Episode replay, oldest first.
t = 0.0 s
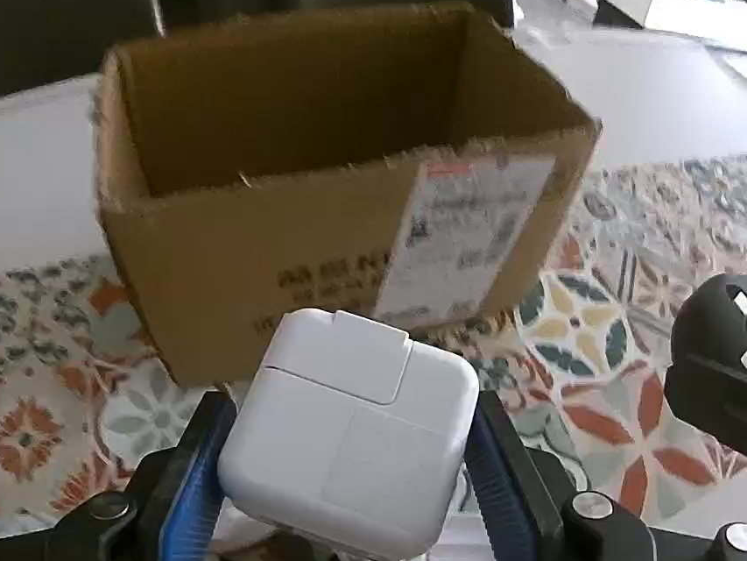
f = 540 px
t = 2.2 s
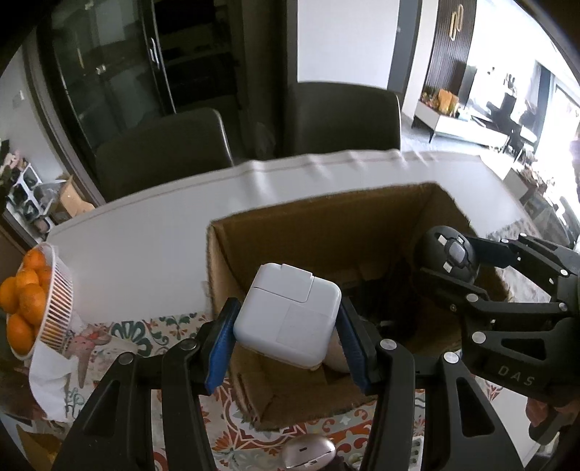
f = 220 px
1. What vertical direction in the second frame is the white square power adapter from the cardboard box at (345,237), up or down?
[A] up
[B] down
[B]
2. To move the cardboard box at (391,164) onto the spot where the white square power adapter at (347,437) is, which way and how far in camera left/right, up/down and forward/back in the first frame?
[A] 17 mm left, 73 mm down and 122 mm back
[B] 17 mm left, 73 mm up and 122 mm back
[A]
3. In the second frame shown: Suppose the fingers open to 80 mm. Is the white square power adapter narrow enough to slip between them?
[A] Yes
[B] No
[A]
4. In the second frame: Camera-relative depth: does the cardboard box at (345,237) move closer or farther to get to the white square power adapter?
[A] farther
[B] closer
[B]
